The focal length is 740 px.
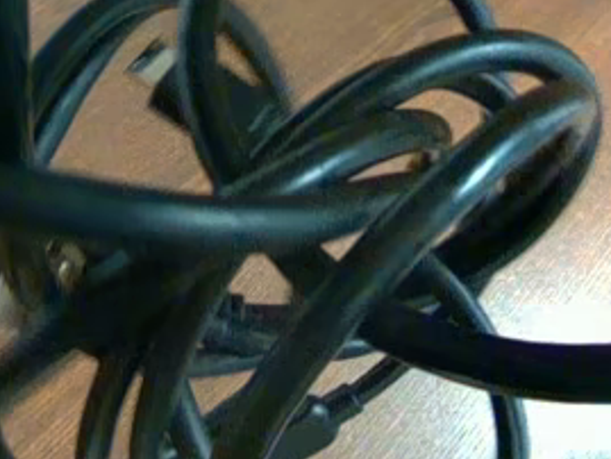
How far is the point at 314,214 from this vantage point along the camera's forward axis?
3.52 inches

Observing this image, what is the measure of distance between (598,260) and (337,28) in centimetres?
22.3

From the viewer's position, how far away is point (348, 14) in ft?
1.685

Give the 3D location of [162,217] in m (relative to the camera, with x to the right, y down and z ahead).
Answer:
(-0.016, -0.001, 0.080)

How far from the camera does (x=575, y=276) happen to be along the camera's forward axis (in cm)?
45.7

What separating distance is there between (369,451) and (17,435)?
168 mm

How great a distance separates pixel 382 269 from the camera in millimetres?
91

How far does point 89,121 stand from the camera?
41.2 cm

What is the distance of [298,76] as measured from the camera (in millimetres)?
473

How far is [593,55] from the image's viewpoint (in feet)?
1.850

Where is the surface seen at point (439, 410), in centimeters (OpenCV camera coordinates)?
(6.8, 9.3, 38.8)

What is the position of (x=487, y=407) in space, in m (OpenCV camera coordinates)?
(0.094, 0.094, 0.395)

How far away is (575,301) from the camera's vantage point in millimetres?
448

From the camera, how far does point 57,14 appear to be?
1.455 feet
